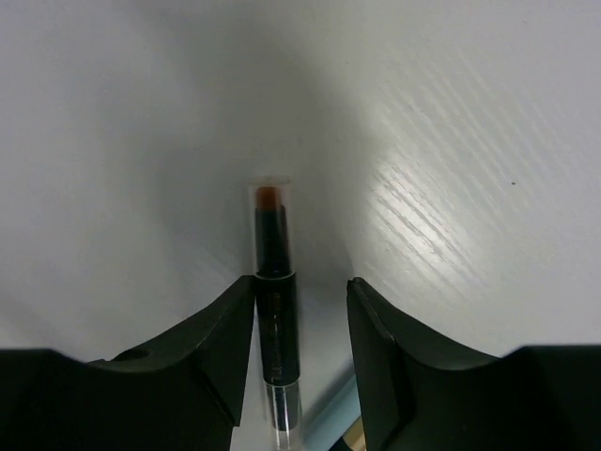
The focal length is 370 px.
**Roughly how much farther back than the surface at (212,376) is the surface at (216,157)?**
62 mm

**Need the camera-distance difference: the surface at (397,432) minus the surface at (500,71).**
-58 mm

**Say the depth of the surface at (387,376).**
78 mm

